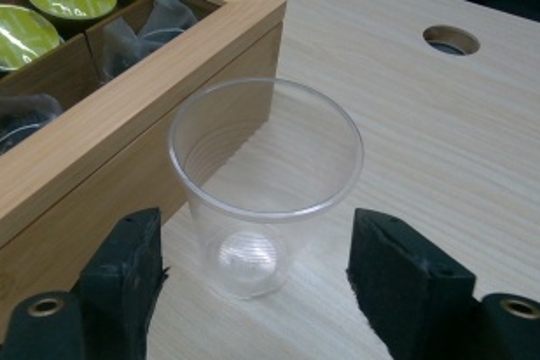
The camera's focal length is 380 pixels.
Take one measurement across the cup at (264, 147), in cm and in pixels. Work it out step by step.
Physical span ~ 7.2 cm
Edges: (245, 79), (294, 249)
Span in the image = sqrt((294 - 245)**2 + (249 - 79)**2) = 177 px
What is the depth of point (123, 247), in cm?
7.8
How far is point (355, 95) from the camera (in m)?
0.301
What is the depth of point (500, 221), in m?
0.233
